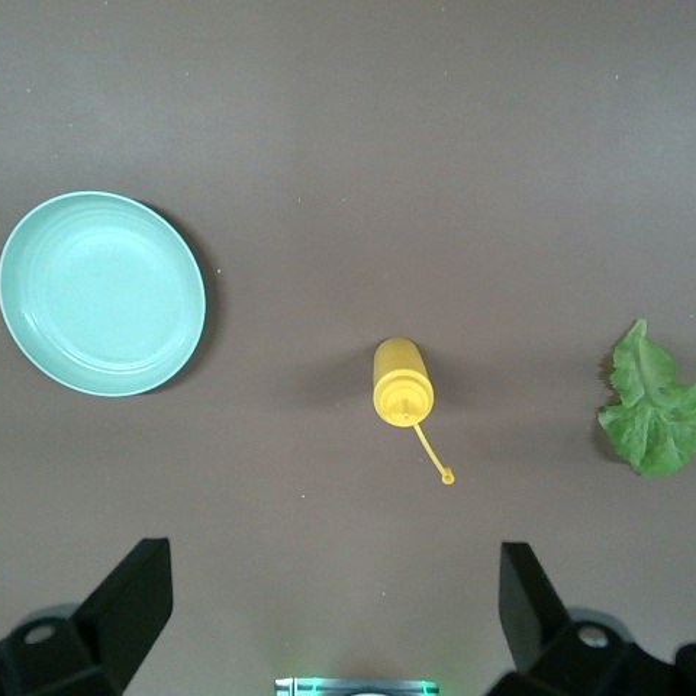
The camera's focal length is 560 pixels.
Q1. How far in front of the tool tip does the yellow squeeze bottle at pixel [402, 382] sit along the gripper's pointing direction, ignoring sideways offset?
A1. 272 mm

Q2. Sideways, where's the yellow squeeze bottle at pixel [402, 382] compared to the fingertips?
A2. 32 mm right

